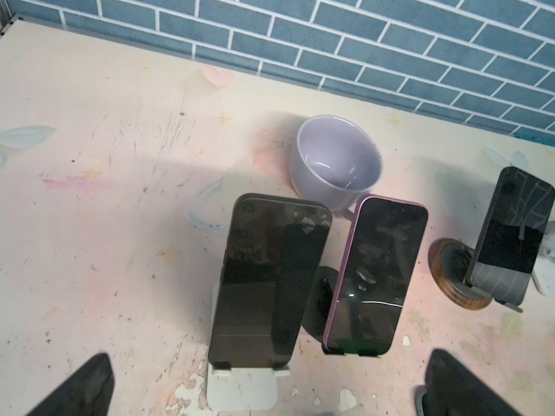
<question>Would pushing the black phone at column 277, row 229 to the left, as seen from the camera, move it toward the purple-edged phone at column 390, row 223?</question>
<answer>No</answer>
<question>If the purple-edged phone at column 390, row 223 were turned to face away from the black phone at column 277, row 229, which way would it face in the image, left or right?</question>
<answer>Right</answer>
